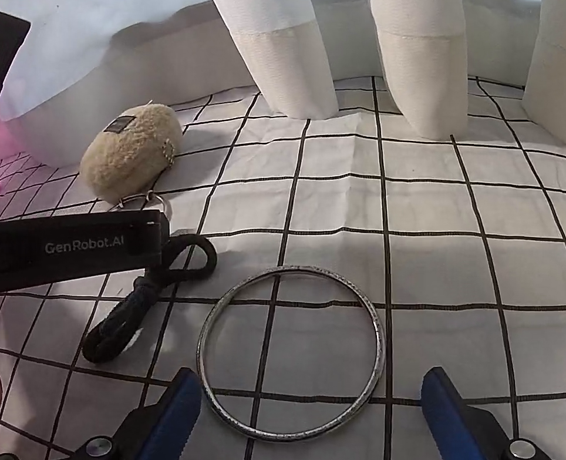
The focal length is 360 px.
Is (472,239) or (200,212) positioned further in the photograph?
(200,212)

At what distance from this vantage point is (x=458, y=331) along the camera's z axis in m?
0.121

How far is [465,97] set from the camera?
0.190 m

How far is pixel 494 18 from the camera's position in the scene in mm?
226

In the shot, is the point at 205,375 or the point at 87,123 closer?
the point at 205,375

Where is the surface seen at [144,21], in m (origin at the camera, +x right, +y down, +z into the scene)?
(-0.125, -0.192, 0.269)

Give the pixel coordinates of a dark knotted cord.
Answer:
(151, 295)

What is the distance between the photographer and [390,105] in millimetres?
246

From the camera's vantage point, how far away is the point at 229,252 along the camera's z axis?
0.555 ft

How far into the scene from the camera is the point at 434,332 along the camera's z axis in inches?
4.84

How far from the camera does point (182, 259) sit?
17.0cm

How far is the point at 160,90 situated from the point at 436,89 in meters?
0.243

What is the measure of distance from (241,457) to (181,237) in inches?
3.87

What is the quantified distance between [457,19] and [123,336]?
0.736 feet

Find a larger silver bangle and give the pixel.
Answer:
(290, 354)

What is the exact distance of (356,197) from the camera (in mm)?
180

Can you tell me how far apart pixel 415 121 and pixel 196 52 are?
198mm

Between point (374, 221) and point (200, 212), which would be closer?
point (374, 221)

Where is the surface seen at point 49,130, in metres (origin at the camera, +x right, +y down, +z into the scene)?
(-0.210, -0.097, 0.267)
